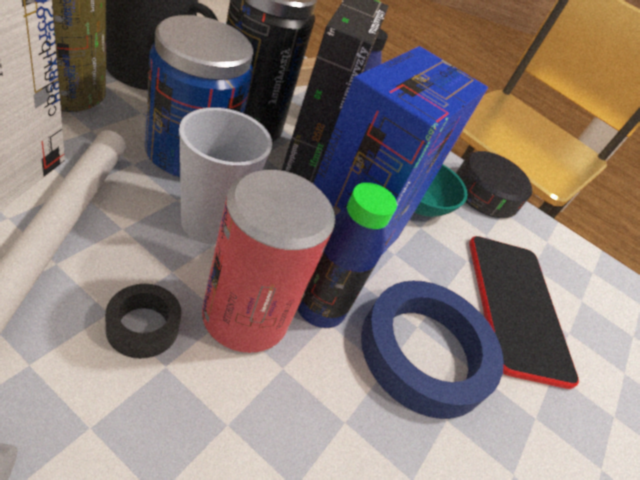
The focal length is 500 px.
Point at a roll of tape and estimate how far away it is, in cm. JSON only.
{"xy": [411, 379], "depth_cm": 35.6}
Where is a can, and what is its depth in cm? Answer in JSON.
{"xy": [264, 258], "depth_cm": 28.2}
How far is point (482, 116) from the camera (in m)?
1.546
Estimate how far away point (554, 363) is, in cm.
42.9
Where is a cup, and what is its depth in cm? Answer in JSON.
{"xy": [213, 174], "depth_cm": 35.3}
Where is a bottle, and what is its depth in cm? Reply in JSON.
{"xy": [348, 256], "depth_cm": 33.4}
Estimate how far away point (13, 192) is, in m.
0.383
